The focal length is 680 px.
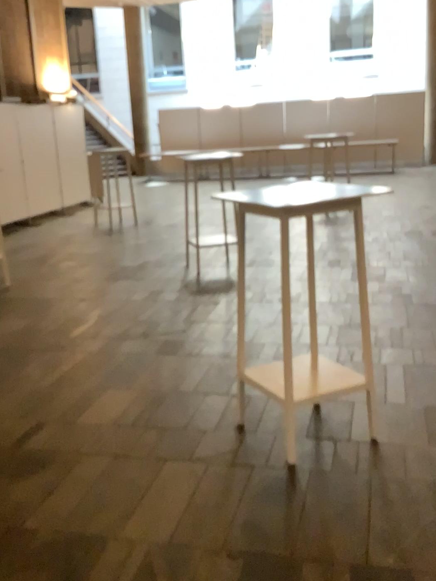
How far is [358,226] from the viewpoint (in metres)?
3.01

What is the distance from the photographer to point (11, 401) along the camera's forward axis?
154 inches

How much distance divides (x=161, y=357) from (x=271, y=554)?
2097 mm

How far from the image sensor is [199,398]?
379 centimetres

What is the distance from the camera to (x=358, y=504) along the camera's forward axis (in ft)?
8.97

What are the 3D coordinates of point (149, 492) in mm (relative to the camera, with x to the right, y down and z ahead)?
(-289, 848, 2863)

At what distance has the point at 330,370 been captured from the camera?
349cm

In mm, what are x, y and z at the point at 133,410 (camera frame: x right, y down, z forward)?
(-458, 654, 3680)

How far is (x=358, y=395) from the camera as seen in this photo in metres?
3.24

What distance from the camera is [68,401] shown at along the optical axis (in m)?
3.86

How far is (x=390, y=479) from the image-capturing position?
115 inches

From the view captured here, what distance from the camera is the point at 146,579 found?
7.63 feet

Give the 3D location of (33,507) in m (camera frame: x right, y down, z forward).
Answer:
(-0.76, 0.89, 2.79)
